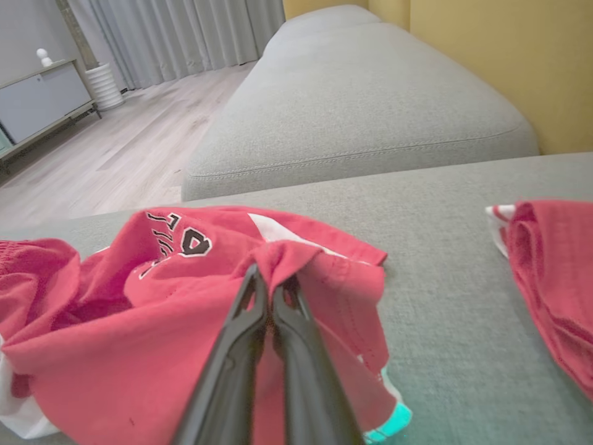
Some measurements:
1. I need the actual distance from the printed number at (194,242) to the surface at (437,402), not the on-screen one. Report lengths in millimetres. Return JSON.
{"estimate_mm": 136}
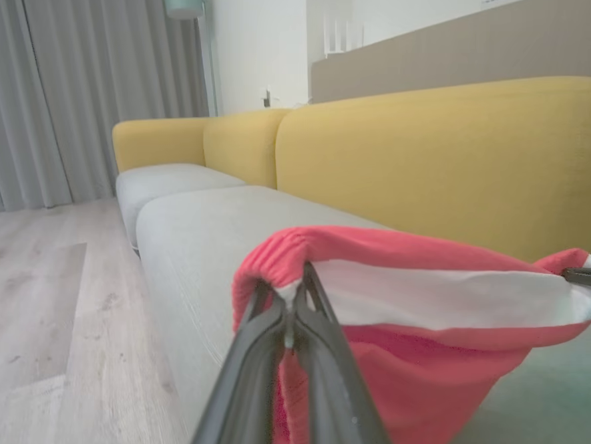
2. I need the actual distance from the surface at (5,220) to the surface at (40,157), not the on-screen one. Report lengths in millimetres. Return JSON.
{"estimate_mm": 601}
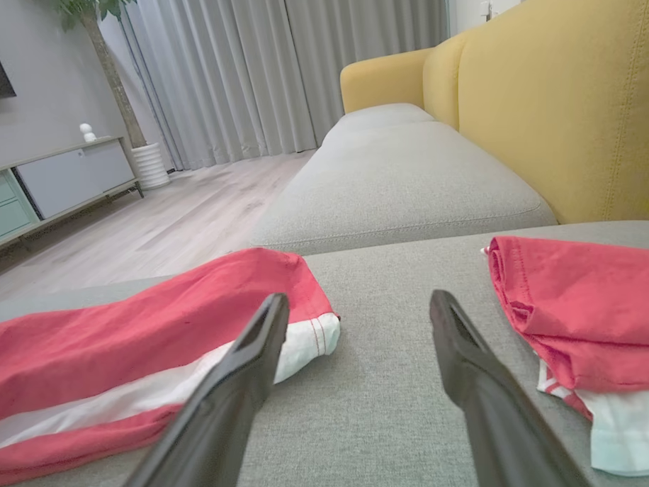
3. I need the actual distance from the surface at (370,460) to the yellow backrest at (608,111), not the on-screen one. Report lengths in millimetres. Return JSON.
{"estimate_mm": 533}
